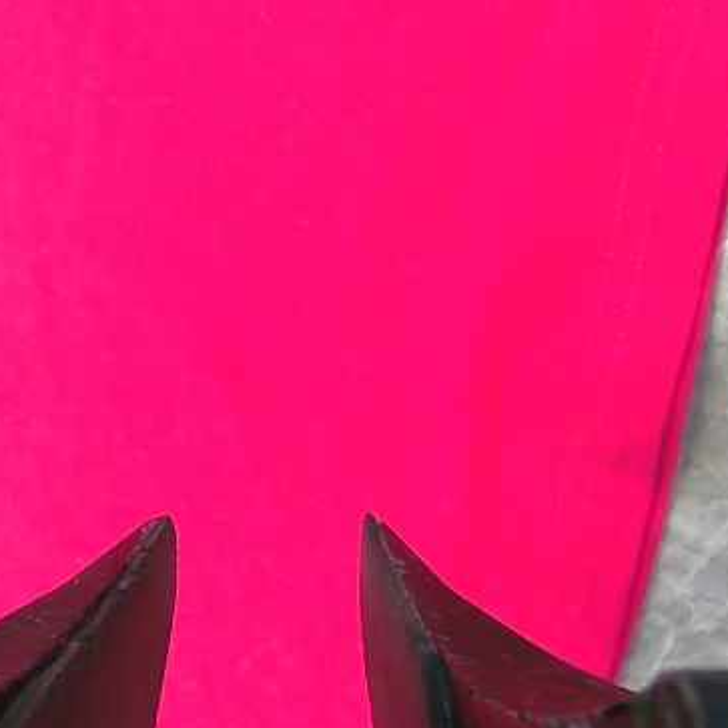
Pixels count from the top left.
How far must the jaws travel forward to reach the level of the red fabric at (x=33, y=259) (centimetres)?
I'd say 13.5 centimetres.

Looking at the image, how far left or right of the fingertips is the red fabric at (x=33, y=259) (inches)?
Roughly 3.3 inches left.

